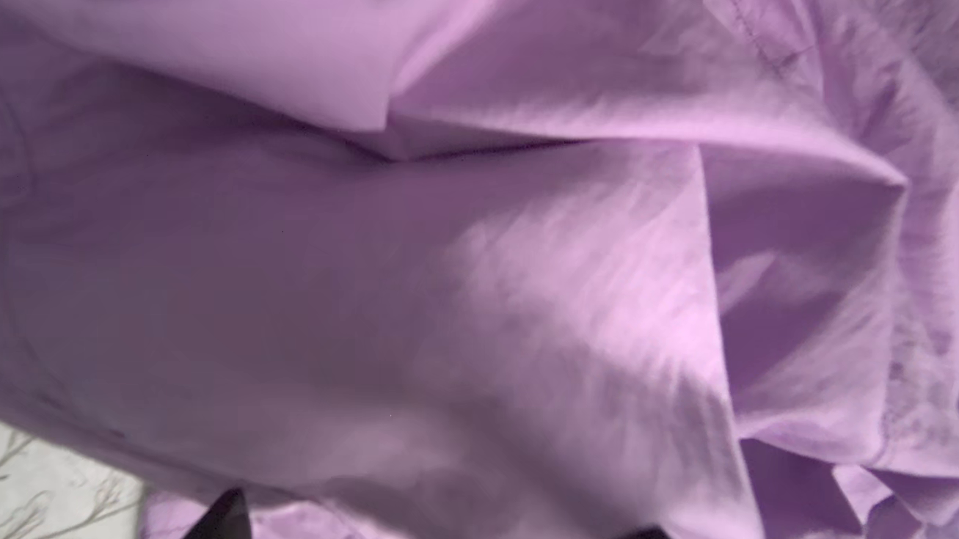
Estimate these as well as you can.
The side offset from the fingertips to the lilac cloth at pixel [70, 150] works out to three inches to the left.
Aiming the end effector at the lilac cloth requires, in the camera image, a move up.
